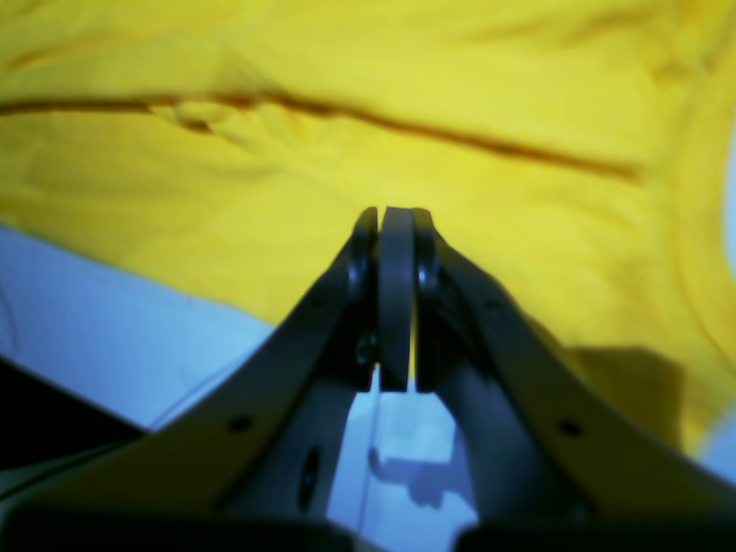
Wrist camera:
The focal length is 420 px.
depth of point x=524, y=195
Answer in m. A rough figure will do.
Around 0.18 m.
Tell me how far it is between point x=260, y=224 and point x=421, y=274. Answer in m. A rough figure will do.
Around 0.17 m.
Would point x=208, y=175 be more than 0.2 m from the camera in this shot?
Yes.
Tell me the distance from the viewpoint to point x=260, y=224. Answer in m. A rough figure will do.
Around 0.25 m.
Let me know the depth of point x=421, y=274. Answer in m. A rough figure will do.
Around 0.09 m.
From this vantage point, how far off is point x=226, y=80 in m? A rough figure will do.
Around 0.24 m.
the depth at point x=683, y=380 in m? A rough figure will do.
Around 0.16 m.
